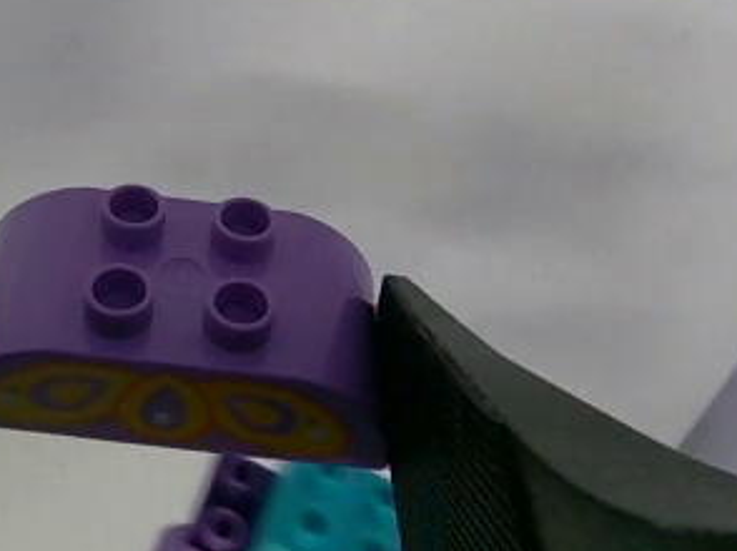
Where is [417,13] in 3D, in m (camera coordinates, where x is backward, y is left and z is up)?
(-0.347, -0.017, 0.093)

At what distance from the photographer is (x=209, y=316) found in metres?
0.122

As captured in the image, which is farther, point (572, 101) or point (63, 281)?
point (572, 101)

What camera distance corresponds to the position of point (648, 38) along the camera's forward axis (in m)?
0.430

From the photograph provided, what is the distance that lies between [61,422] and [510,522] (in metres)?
0.066

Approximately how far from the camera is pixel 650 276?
1.853 feet

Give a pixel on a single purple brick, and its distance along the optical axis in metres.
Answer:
[169, 326], 0.124 metres

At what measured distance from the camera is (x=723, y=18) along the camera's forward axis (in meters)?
0.452

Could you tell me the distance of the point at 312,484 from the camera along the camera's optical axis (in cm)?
24.1

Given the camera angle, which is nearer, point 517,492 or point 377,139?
point 517,492

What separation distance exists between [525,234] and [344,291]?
0.341 m

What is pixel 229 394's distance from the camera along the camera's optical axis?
0.410ft

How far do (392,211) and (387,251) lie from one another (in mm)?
21

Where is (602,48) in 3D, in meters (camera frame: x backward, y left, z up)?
(-0.418, -0.096, 0.094)

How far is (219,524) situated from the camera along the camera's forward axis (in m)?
0.247

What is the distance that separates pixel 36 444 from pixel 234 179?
13.2 cm

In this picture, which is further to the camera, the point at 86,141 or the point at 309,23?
the point at 309,23

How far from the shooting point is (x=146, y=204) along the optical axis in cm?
13.6
